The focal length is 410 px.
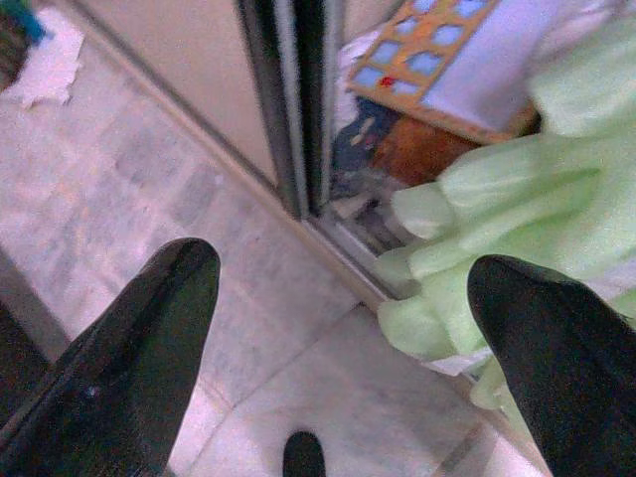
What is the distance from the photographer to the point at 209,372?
68.5 cm

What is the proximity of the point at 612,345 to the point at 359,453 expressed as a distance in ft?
2.154

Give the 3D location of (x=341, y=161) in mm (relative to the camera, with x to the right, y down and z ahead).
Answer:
(26, -96, 503)

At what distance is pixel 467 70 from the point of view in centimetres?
37.5

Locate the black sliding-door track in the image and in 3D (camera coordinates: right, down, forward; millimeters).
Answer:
(292, 102), at (-26, -126, 374)

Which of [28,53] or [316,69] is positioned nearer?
[316,69]

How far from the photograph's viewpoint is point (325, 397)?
66.0cm

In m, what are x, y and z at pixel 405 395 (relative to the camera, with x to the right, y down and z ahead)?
(0.138, 0.253, 0.650)

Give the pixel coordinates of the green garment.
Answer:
(498, 229)

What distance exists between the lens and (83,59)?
86.2 cm

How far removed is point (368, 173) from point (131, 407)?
499mm

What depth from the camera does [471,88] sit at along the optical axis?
0.366m

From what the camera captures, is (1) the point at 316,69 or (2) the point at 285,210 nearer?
(1) the point at 316,69

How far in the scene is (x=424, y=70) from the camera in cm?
39.4

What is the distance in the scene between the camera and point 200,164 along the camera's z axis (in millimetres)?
786

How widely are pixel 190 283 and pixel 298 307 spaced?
2.060 feet

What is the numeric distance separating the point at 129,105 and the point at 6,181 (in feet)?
0.936

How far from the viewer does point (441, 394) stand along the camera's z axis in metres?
0.646

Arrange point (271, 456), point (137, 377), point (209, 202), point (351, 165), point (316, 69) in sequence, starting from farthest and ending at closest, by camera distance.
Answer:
point (209, 202) → point (271, 456) → point (351, 165) → point (316, 69) → point (137, 377)
